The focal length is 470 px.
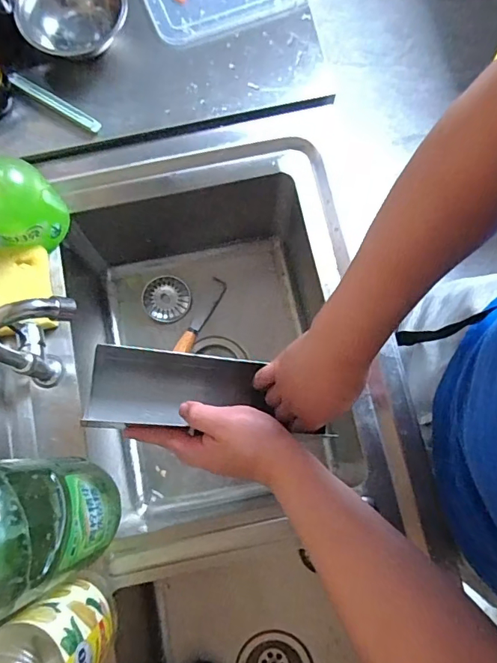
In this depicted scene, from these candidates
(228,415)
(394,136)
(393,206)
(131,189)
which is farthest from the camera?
(394,136)

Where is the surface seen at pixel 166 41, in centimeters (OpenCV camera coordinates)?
(-10.7, -37.8, 64.1)

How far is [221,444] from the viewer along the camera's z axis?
1.334ft

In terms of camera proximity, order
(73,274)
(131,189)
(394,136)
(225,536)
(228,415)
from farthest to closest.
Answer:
(394,136)
(73,274)
(131,189)
(225,536)
(228,415)

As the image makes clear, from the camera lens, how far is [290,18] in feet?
2.117

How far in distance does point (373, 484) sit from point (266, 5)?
623 mm

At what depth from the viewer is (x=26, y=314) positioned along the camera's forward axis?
388mm

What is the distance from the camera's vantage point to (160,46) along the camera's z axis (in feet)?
2.114

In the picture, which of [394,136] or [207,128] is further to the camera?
[394,136]

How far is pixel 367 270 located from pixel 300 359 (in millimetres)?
101

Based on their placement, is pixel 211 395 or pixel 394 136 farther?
pixel 394 136

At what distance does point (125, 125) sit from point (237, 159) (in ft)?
0.485

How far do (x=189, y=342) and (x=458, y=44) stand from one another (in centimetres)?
145.9

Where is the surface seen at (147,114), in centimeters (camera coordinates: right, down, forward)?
(-12.8, -27.3, 61.6)

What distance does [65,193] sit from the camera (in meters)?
0.596

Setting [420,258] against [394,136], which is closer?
[420,258]

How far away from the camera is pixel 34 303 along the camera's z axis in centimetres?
39.0

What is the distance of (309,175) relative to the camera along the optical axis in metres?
0.594

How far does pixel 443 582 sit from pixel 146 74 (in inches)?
25.92

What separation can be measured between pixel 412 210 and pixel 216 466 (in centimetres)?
26.9

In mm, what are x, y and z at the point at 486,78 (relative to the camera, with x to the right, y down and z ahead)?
(142, -150, 291)

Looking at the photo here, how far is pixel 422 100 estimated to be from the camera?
1.500m

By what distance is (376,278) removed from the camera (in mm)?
370
